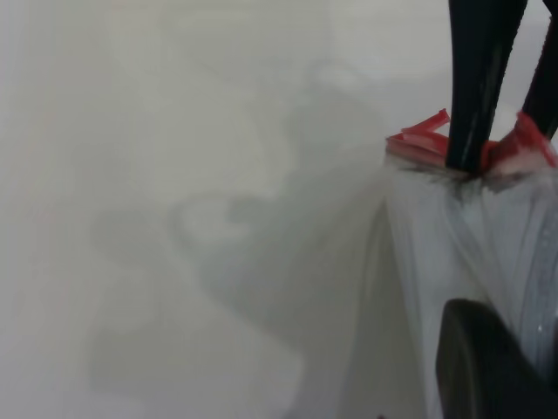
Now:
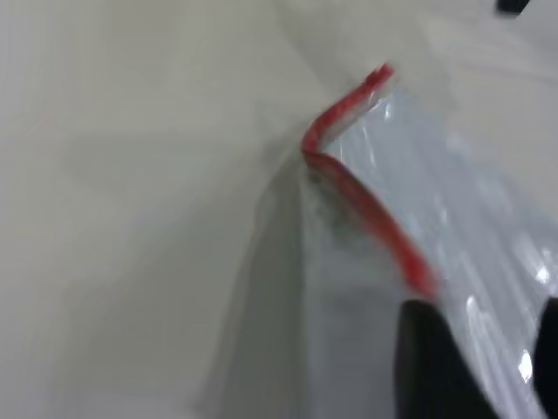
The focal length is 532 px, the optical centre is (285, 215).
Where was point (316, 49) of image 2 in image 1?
[272, 154]
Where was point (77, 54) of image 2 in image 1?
[22, 235]
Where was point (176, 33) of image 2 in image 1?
[123, 181]
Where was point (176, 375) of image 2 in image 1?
out of view
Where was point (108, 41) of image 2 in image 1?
[53, 210]
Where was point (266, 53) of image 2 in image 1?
[221, 174]
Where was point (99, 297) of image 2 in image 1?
out of view
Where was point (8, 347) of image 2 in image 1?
out of view
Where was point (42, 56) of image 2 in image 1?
out of view
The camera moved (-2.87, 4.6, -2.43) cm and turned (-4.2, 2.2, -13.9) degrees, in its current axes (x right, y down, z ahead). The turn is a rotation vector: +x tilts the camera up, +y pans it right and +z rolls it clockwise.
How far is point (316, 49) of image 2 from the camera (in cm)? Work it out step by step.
Same point in image 1: (272, 154)
Lens distortion: small
Corrected for the turn = (272, 154) rotated by (4.2, -2.2, 13.9) degrees = (271, 111)
Disparity in y = 111 - 49 = 62 px
Pixels from centre = 111 - 215 = -104 px
Depth = (focal length × move down - pixels from centre × move ahead) / disparity = (532 × 4.6 - (-104) × (-2.43)) / 62 = (2447.2 - 252.72) / 62 = 2194.48 / 62 = 35.4 cm
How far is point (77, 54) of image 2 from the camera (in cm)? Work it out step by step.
Same point in image 1: (22, 235)
Lens distortion: small
Corrected for the turn = (22, 235) rotated by (4.2, -2.2, 13.9) degrees = (3, 129)
Disparity in y = 129 - 54 = 75 px
Pixels from centre = 129 - 215 = -86 px
Depth = (focal length × move down - pixels from centre × move ahead) / disparity = (532 × 4.6 - (-86) × (-2.43)) / 75 = (2447.2 - 208.98) / 75 = 2238.22 / 75 = 29.8 cm
